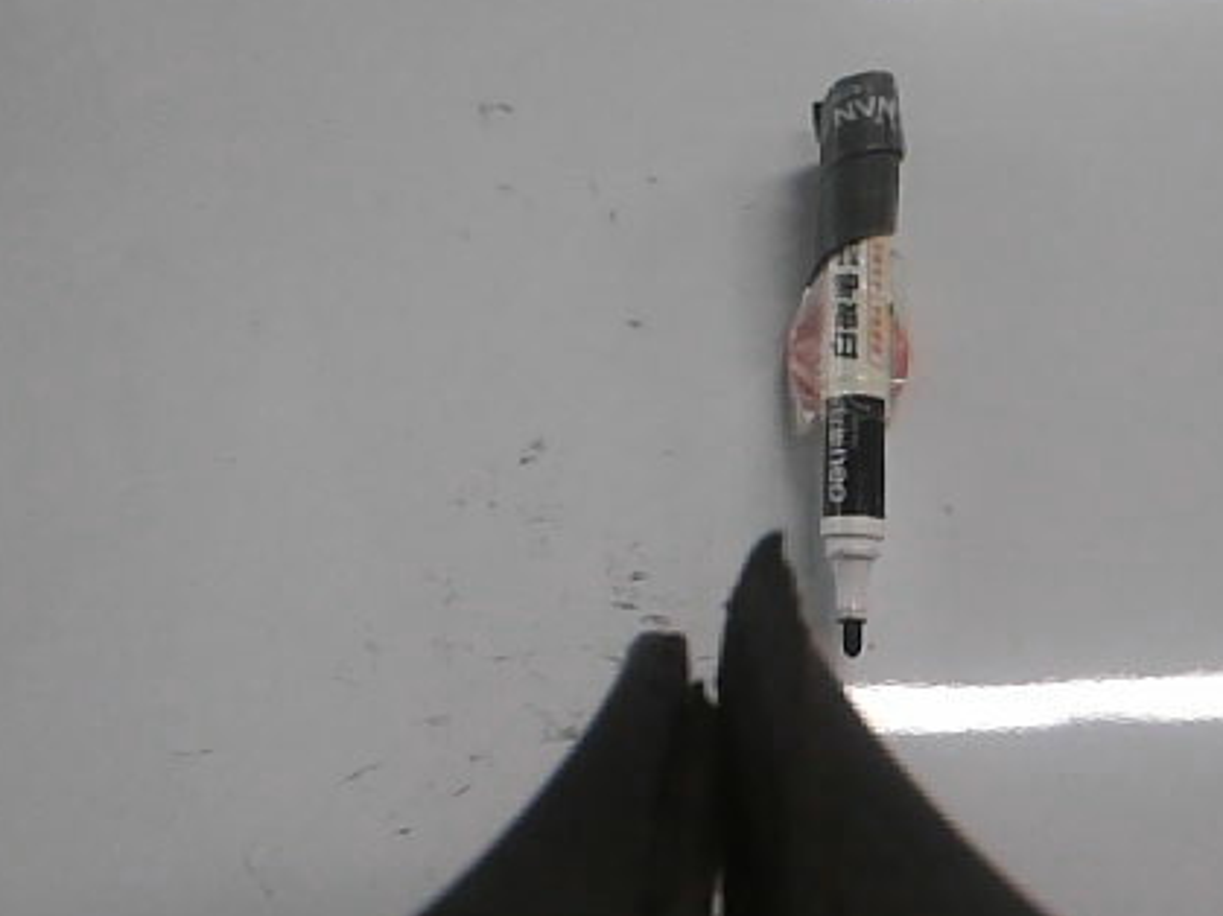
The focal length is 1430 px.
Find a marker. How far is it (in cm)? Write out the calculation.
Location: (859, 118)
Opposite edges: (853, 77), (861, 643)
Span in the image = √((861 − 853)² + (643 − 77)²) = 566 px
Actual span ≈ 13.3 cm
Depth = focal length × actual span ÷ span in the image = 1430 × 13.3 ÷ 566 = 33.6 cm
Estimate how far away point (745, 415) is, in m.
0.350
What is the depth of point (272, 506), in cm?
34.5
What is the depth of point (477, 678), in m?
0.334
